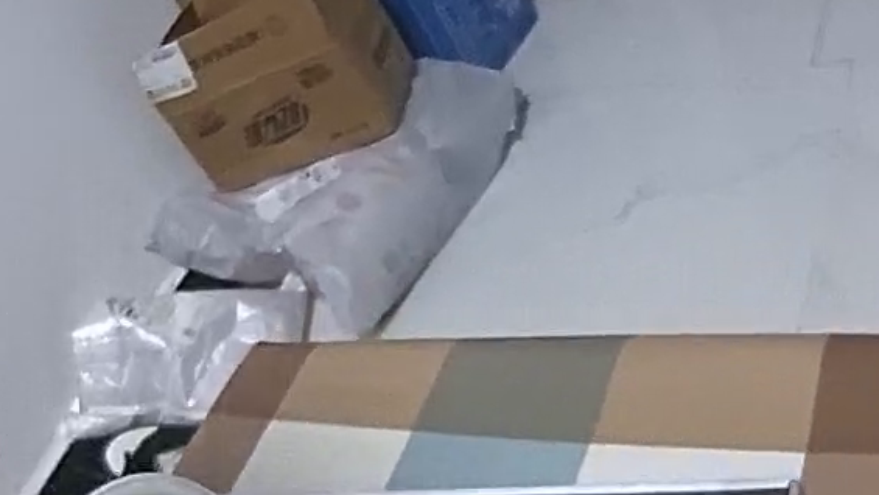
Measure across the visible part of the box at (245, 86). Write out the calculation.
True size: about 29.2 cm
Edges: (172, 129), (381, 9)
Size in pixels = sqrt((381 - 172)^2 + (129 - 9)^2) = 241 px
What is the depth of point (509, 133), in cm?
119.9
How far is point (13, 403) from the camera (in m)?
1.017
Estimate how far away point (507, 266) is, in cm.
105.5
